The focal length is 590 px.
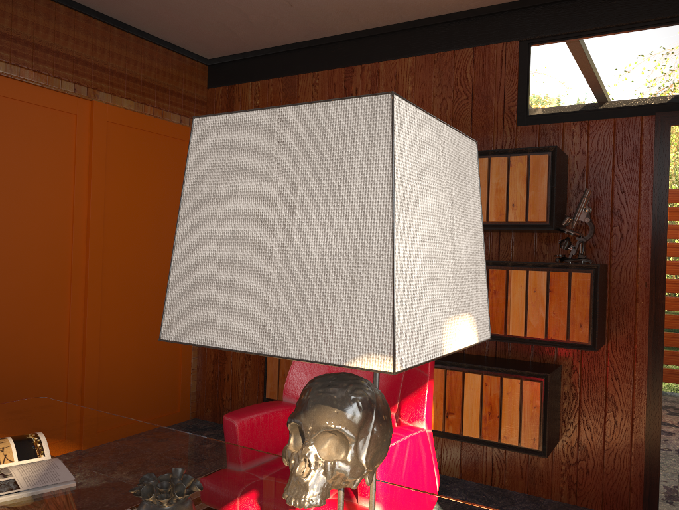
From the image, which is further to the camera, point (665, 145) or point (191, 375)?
point (191, 375)

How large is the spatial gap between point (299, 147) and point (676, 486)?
11.5 feet

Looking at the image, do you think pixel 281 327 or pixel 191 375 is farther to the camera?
pixel 191 375

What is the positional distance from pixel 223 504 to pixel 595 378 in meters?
2.19

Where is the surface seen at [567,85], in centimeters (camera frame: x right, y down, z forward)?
(117, -86, 301)

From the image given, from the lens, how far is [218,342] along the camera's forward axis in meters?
0.67

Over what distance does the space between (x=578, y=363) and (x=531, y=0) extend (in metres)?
1.88

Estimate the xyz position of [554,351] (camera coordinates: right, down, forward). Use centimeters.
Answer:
(109, 49, 300)

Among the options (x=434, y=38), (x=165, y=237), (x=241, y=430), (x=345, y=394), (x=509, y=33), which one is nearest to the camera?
(x=345, y=394)

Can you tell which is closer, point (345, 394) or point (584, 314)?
point (345, 394)

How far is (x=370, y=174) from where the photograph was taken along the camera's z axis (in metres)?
0.59

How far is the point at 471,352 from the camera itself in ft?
10.6

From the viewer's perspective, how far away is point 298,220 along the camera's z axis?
63 cm

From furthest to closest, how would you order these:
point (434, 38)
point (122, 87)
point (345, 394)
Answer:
point (122, 87) > point (434, 38) > point (345, 394)

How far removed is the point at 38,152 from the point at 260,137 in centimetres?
302

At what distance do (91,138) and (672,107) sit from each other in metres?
3.11

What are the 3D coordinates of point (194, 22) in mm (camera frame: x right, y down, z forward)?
(-872, -1399, 3539)

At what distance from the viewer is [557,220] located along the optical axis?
2789mm

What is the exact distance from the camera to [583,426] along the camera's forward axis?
115 inches

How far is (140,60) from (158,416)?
232 cm

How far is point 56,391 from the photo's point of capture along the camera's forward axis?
334 centimetres

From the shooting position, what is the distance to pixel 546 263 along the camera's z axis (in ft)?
8.97

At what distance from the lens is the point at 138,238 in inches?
149
